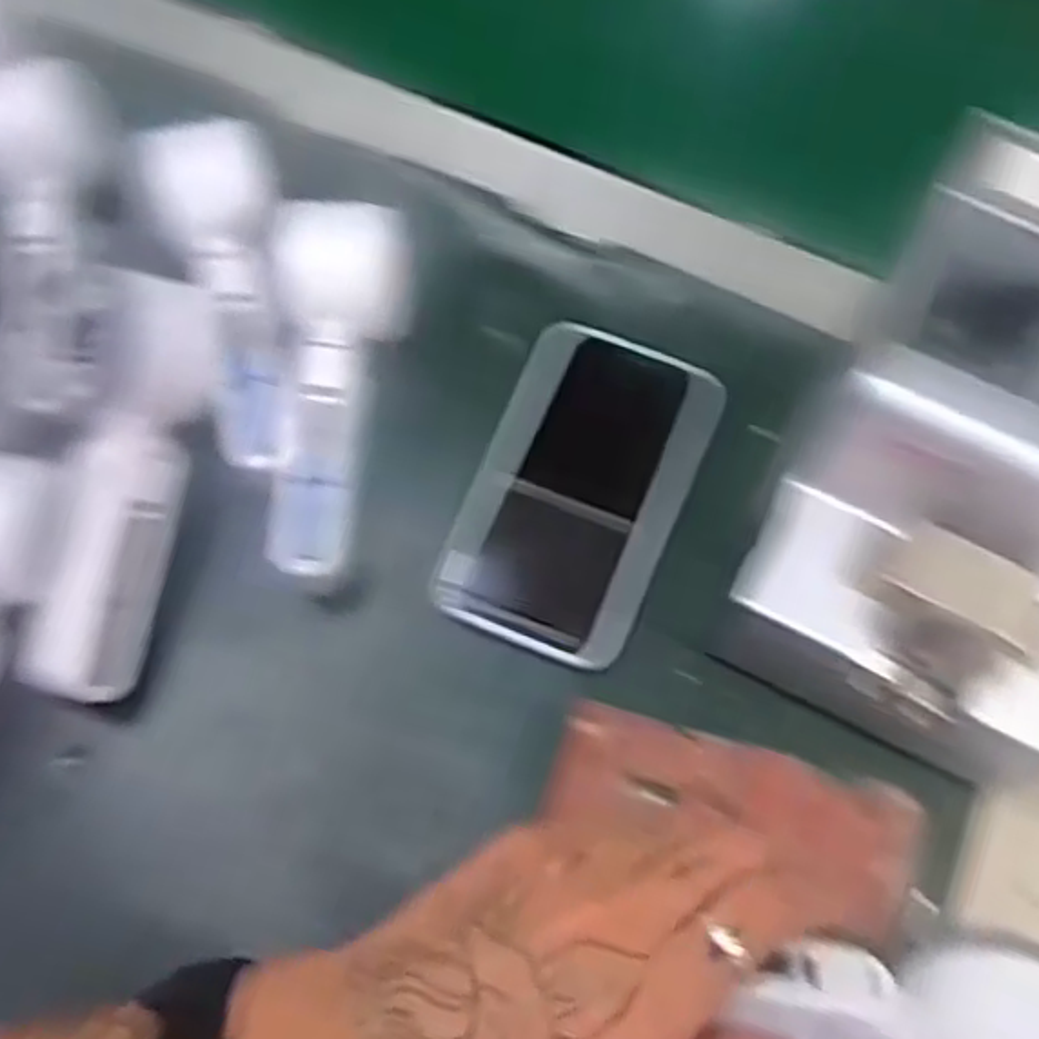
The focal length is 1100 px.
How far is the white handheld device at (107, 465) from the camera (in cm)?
43.2
